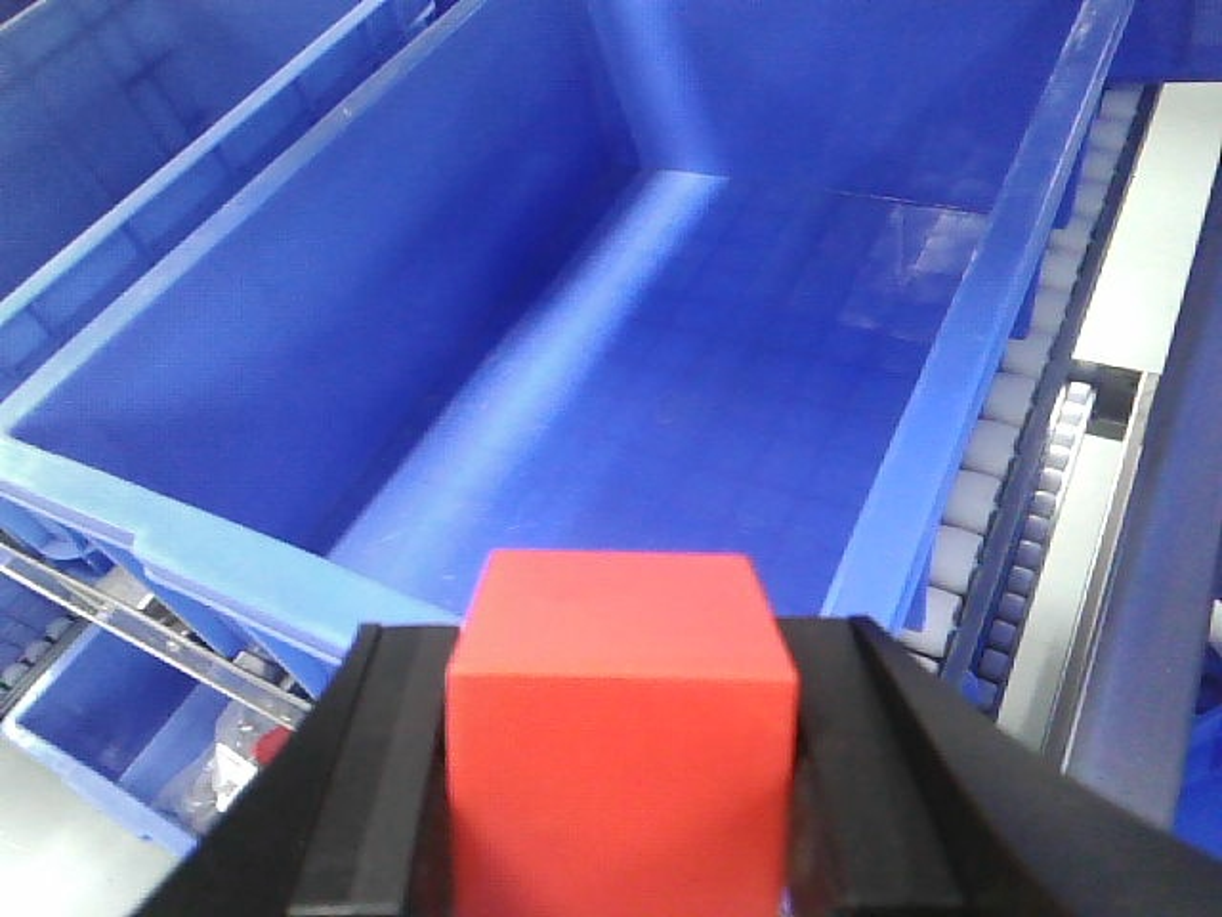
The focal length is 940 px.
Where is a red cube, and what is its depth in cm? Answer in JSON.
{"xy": [621, 707], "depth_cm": 8.7}
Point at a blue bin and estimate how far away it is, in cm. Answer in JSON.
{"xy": [634, 276], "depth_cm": 62.1}
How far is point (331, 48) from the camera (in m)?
0.537
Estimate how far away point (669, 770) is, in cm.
9.0
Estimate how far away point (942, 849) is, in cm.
7.4
